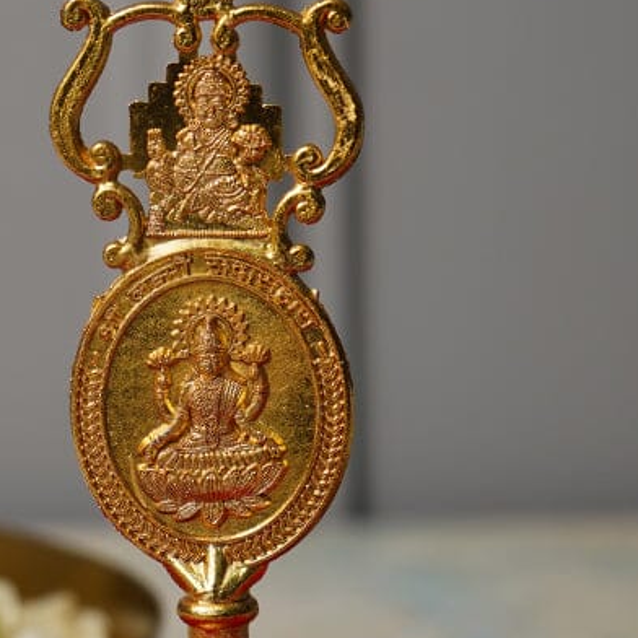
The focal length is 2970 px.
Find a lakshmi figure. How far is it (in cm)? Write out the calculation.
Location: (210, 420)
Edges: (210, 524), (214, 295)
Span in the image = √((214 − 210)² + (524 − 295)²) = 229 px
Real span ≈ 2.9 cm
Distance from the camera = focal length × real span ÷ span in the image = 2970 × 2.9 ÷ 229 = 37.6 cm
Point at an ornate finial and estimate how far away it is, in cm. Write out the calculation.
Location: (207, 122)
Edges: (67, 77), (347, 168)
Span in the image = √((347 − 67)² + (168 − 77)²) = 294 px
Real span ≈ 3.6 cm
Distance from the camera = focal length × real span ÷ span in the image = 2970 × 3.6 ÷ 294 = 36.4 cm
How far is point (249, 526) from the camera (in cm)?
37.6
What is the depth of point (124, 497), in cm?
37.6
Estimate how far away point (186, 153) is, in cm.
36.8
